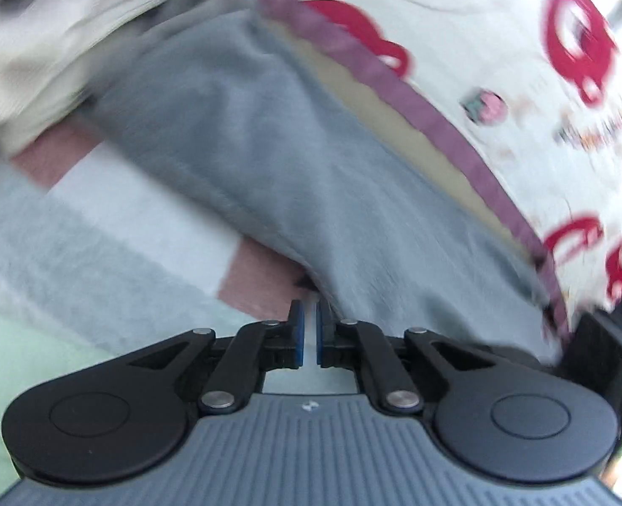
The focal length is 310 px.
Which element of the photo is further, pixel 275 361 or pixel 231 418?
pixel 275 361

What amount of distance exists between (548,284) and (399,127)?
23.83 inches

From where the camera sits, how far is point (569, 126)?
41.8 cm

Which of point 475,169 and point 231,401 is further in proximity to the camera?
point 475,169

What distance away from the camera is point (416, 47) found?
1.273ft

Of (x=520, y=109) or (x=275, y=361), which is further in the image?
(x=520, y=109)

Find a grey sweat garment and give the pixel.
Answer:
(305, 177)

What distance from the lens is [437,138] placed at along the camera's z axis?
1.576 feet

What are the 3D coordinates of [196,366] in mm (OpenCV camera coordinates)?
(-31, 31, 79)

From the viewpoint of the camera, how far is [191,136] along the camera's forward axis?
0.232 metres

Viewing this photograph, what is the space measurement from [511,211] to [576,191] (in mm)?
179

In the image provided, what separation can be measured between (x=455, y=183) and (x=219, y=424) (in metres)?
0.579

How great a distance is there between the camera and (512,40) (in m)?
0.349

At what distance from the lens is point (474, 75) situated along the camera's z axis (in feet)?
1.316

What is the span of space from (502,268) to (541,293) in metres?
0.253

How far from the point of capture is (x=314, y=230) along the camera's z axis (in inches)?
10.33

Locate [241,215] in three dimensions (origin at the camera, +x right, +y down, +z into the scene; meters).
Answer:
(-0.057, -0.030, 0.253)

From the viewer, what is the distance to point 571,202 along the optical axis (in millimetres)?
511
